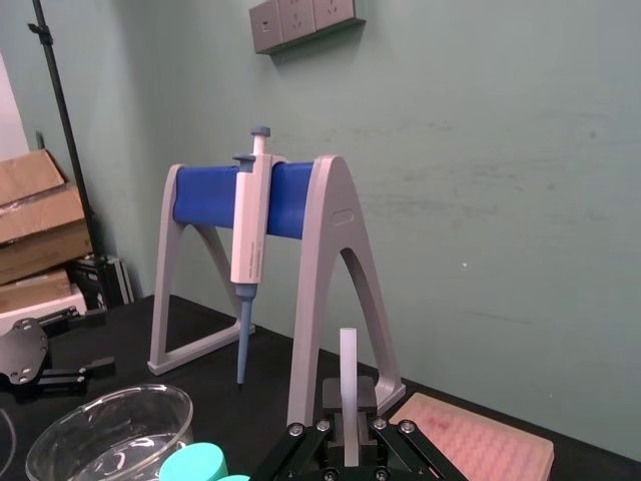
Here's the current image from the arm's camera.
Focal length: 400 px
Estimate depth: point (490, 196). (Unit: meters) 0.623m
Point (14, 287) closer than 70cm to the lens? no
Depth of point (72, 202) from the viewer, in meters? 1.590m
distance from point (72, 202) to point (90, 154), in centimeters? 21.3cm
